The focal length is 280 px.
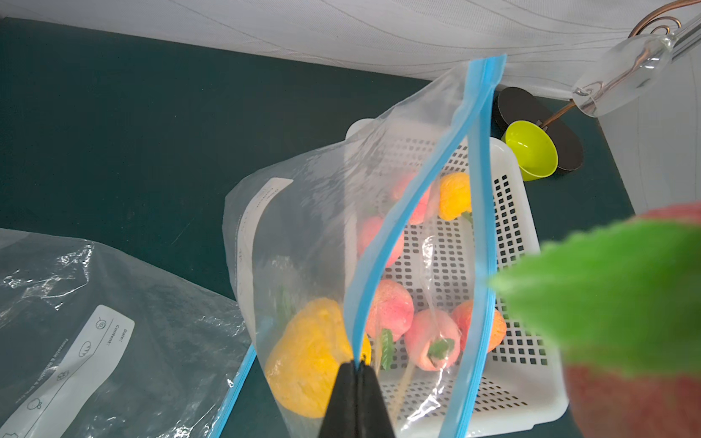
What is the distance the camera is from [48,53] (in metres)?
0.43

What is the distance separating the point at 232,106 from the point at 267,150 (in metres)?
0.09

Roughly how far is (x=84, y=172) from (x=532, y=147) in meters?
0.73

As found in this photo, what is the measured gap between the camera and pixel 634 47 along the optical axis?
0.34 m

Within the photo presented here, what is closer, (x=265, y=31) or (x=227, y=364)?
(x=227, y=364)

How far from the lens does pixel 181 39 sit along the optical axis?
0.48 metres

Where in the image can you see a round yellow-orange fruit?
(310, 359)

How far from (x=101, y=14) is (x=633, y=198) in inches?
42.96

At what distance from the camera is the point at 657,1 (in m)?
0.49

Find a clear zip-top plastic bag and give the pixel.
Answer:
(306,239)

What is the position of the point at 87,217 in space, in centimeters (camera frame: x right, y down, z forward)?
(-32.9, -0.1, 36.6)

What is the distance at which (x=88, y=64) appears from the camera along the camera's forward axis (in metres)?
0.43

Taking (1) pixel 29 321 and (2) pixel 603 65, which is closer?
(1) pixel 29 321

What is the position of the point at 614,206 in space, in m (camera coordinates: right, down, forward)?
(0.561, -0.025, 0.585)

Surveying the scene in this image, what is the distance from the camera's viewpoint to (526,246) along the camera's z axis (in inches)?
15.10

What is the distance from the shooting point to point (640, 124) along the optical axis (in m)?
0.64

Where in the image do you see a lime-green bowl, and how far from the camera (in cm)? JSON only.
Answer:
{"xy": [530, 150], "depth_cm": 55.1}

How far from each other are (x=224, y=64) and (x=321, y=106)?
6.76 inches

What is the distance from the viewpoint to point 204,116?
0.45 metres
